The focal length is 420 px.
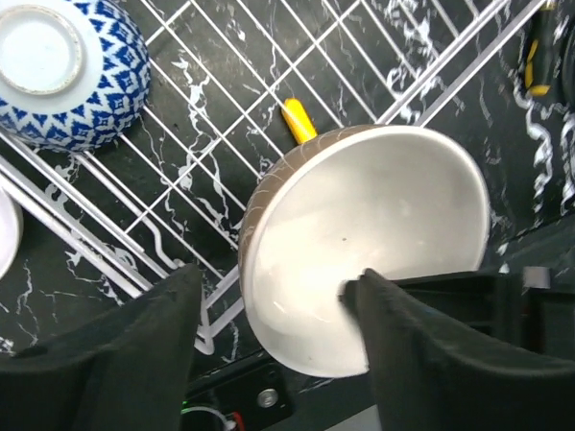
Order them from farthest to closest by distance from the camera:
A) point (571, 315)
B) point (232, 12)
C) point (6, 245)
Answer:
point (232, 12) → point (6, 245) → point (571, 315)

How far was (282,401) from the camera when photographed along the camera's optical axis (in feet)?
1.42

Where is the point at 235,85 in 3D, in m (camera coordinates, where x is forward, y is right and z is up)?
(0.361, -0.045, 0.112)

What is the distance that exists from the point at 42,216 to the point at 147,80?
0.13 metres

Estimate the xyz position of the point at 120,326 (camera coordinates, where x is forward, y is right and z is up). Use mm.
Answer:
(86, -35, -23)

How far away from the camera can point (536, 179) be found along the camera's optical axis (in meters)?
0.46

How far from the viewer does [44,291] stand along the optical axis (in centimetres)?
34.9

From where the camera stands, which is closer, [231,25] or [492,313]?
[492,313]

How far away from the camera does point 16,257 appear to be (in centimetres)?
33.9

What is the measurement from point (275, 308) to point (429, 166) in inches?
3.64

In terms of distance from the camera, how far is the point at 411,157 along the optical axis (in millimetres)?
178

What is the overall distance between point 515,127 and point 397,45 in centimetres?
16.3

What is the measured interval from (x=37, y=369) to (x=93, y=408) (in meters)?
0.02

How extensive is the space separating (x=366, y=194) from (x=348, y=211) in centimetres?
1.3

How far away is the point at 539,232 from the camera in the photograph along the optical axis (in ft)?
1.57

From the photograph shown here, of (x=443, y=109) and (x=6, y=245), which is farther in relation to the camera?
(x=443, y=109)

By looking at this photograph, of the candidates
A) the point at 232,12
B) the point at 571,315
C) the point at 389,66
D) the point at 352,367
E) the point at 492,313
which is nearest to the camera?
the point at 571,315

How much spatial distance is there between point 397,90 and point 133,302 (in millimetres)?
360

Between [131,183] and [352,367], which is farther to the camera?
[131,183]

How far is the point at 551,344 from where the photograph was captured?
0.464 feet

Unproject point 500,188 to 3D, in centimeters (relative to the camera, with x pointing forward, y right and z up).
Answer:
(45.3, 23.3, 2.9)

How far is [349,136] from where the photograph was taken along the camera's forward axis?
0.488 ft

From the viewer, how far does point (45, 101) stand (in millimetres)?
242
